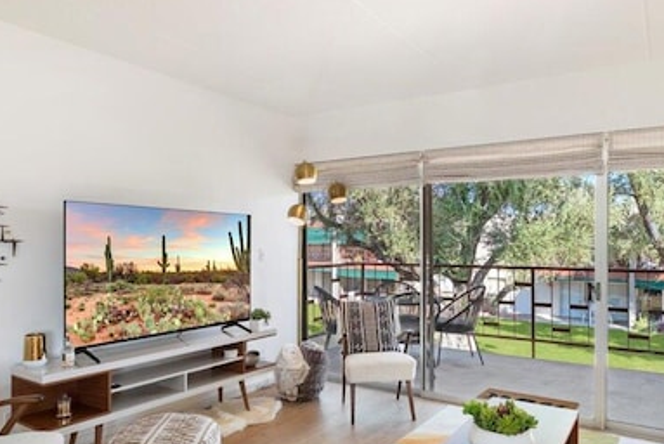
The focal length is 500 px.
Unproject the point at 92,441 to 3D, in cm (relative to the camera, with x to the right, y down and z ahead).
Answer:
(-152, 140, 317)

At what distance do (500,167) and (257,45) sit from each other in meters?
1.97

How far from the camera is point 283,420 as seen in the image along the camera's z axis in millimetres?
3586

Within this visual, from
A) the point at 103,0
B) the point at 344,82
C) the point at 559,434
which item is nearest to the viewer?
the point at 559,434

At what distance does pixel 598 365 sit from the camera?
11.3 feet

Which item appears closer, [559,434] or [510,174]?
[559,434]

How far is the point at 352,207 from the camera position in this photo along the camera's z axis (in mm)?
4992

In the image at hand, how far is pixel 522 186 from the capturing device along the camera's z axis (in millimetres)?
4883

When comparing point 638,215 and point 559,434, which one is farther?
point 638,215

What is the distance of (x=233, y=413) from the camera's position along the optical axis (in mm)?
3673

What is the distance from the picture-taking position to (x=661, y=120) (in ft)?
10.7

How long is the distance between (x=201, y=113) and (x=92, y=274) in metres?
1.62

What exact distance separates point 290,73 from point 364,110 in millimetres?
1035

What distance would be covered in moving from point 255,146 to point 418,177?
1466 millimetres

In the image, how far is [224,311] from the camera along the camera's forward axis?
3805 mm

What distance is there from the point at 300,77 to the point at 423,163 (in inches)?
48.0

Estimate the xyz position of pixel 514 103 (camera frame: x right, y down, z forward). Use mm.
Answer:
(1383, -889, 3816)

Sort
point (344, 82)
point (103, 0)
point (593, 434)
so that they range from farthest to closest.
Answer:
point (344, 82)
point (593, 434)
point (103, 0)

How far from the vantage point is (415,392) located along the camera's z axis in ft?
13.7

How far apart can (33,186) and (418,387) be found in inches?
127

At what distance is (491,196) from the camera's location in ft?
16.4

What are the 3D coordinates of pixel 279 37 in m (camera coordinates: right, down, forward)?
(-0.30, -1.08, 3.06)

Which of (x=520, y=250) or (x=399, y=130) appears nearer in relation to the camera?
(x=399, y=130)
